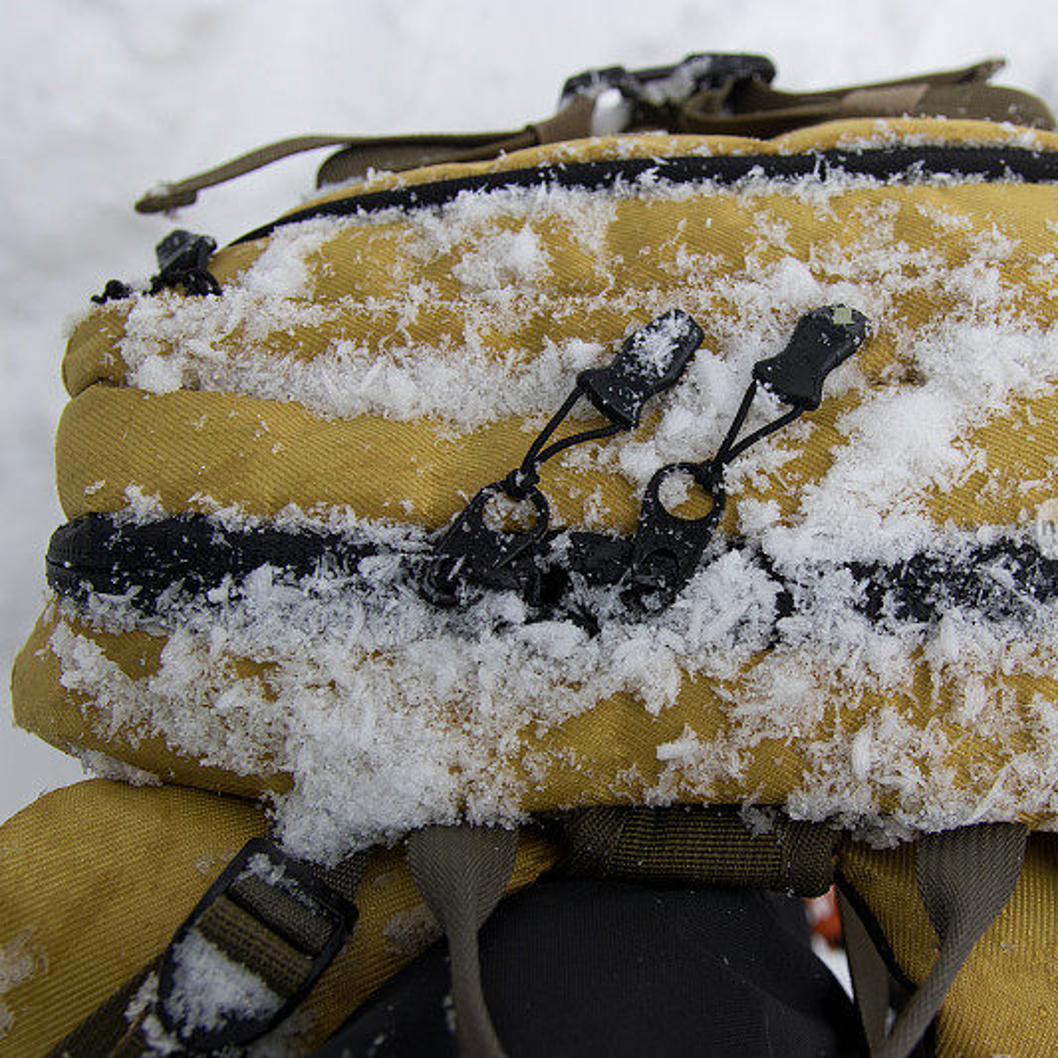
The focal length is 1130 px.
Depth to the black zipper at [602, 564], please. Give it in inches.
8.9 in or so.
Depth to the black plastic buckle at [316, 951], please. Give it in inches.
8.9 in or so.
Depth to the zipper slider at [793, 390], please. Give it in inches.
8.9 in or so.
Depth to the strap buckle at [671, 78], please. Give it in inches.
13.4 in or so.
